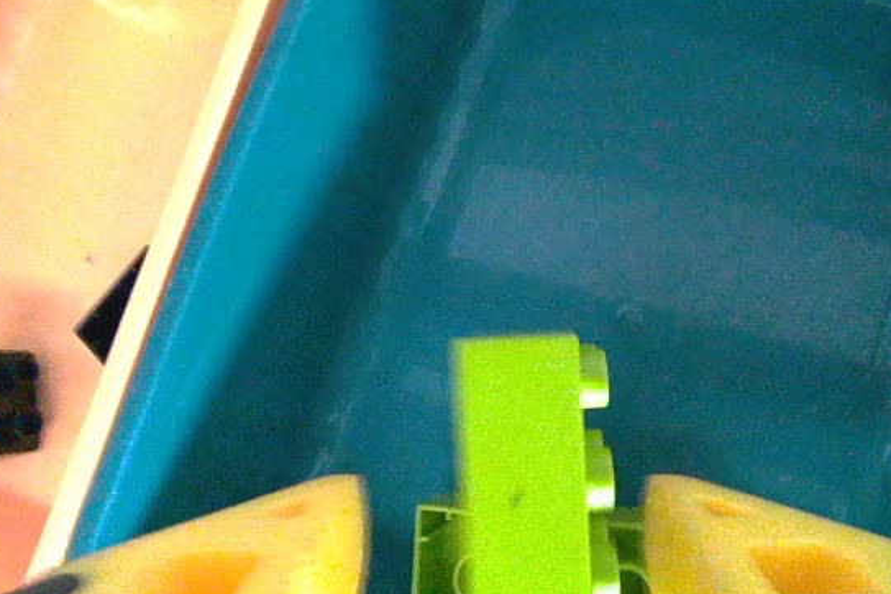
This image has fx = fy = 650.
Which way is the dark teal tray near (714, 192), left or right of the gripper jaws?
Right.

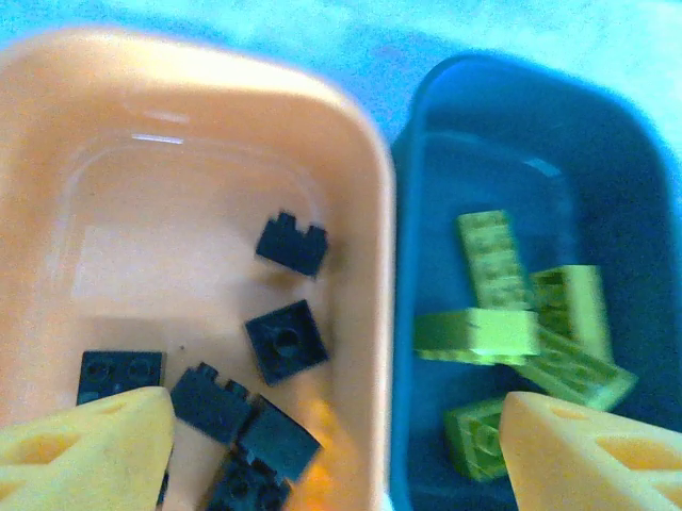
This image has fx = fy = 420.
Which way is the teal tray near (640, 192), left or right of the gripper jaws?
Right.

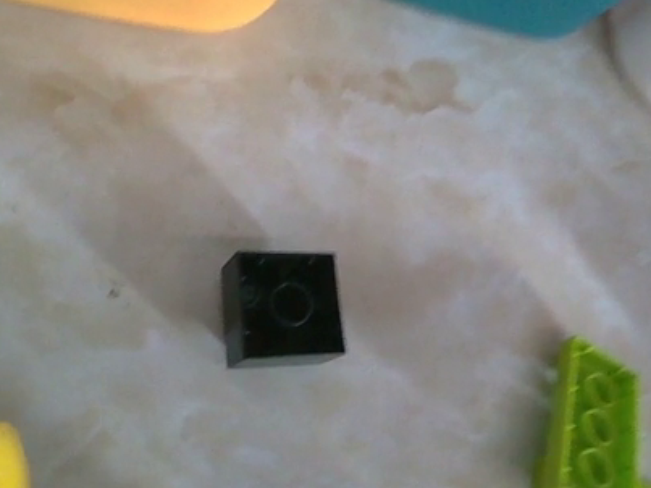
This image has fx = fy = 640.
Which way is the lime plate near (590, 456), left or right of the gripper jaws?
Right.

